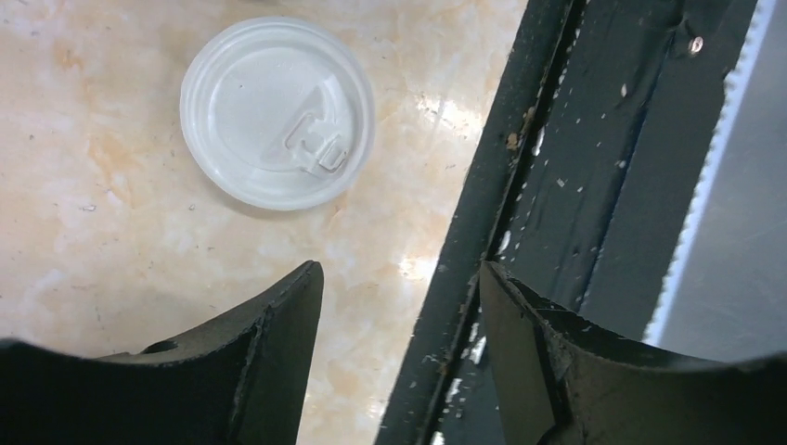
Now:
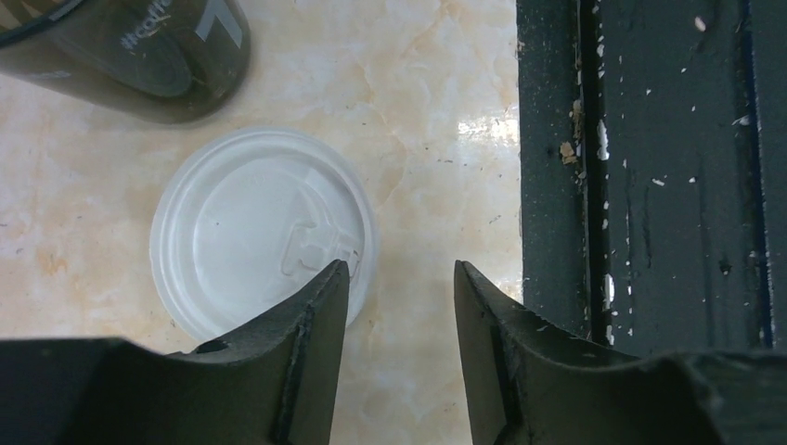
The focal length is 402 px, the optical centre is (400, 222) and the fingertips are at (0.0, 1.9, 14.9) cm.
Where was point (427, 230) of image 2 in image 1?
[401, 156]
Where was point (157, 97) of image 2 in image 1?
out of view
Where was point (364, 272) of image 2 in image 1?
[347, 169]
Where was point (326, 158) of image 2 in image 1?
[351, 70]
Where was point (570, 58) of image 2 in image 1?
[539, 76]
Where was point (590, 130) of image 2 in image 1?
[533, 131]
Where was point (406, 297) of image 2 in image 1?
[369, 198]
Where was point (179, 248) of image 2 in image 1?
[203, 93]
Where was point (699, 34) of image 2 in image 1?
[620, 98]
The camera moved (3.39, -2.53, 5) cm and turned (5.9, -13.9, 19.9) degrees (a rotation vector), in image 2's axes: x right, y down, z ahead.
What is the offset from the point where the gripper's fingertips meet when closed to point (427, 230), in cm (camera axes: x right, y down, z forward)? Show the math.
Match in image 1: (401, 156)
Lens distortion: small
Corrected for the turn = (401, 156) rotated by (-5.9, 13.9, -19.9) degrees = (482, 183)
Parallax in x = 482 − 427 = 55 px
Pixels from centre = 482 − 400 = 82 px
Depth = (focal length × move right − pixels from centre × move ahead) ÷ parallax = (402 × 3.39 − 82 × 5) ÷ 55 = (1362.78 − 410) ÷ 55 = 952.78 ÷ 55 = 17.3 cm
Right of the camera = (x − centre x) × depth ÷ focal length = (427 − 400) × 17.3 ÷ 402 = 1.2 cm
Down from the camera = (y − centre y) × depth ÷ focal length = (230 − 222) × 17.3 ÷ 402 = 0.3 cm
From the fingertips = (right, down, depth) − fingertips = (1.2, 0.3, 17.3) − (0.0, 1.9, 14.9) = (1.2, -1.6, 2.4) cm
Is that point where the fingertips would close? no
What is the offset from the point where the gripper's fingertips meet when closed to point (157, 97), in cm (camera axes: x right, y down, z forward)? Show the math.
Match in image 1: out of view, so can't triangulate
Depth by eye ≈ 14.2 cm
Right of the camera = (x − centre x) × depth ÷ focal length = (157 − 400) × 14.2 ÷ 402 = -8.6 cm
Down from the camera = (y − centre y) × depth ÷ focal length = (97 − 222) × 14.2 ÷ 402 = -4.4 cm
From the fingertips = (right, down, depth) − fingertips = (-8.6, -4.4, 14.2) − (0.0, 1.9, 14.9) = (-8.6, -6.3, -0.7) cm
Is that point where the fingertips would close? no
